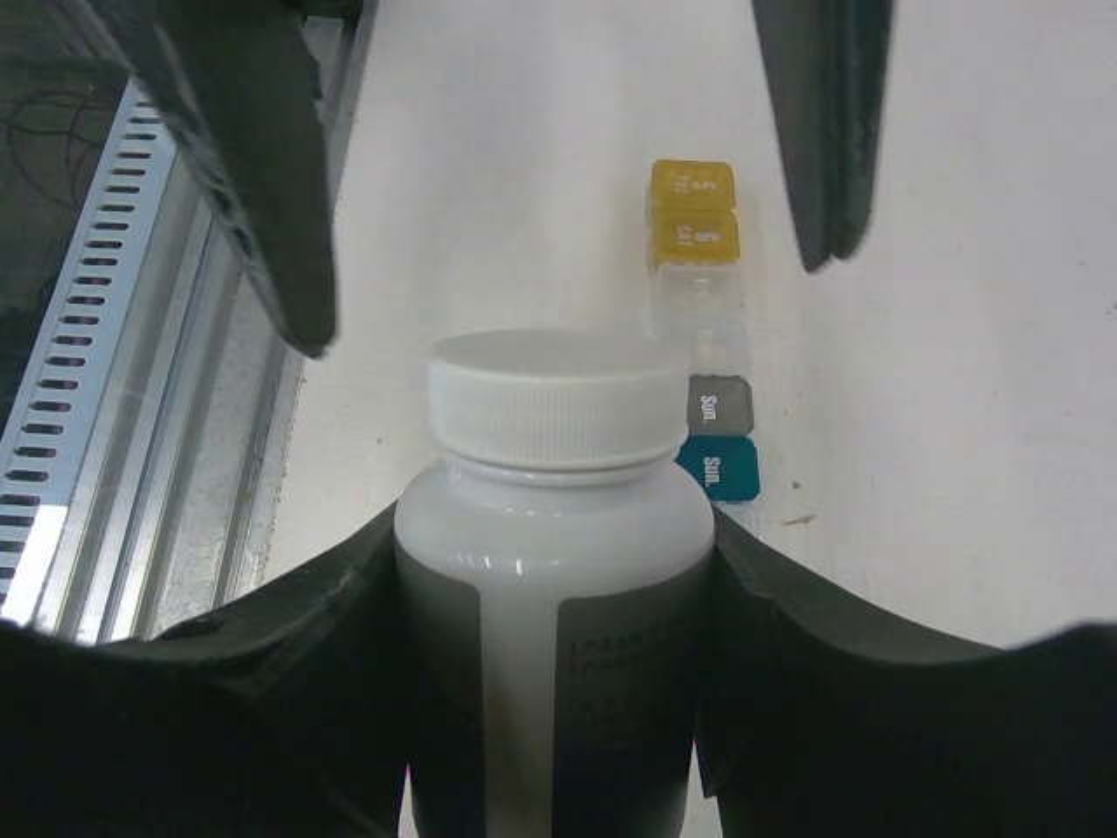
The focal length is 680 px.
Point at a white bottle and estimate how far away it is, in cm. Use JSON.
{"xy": [555, 533], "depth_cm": 8.8}
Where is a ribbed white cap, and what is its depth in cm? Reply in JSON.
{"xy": [555, 400], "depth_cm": 8.4}
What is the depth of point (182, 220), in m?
0.34
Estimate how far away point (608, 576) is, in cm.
8.8
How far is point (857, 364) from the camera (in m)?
0.33
